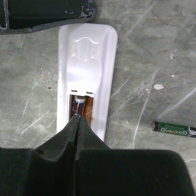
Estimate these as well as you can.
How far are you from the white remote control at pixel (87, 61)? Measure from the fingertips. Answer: About 2.0 in
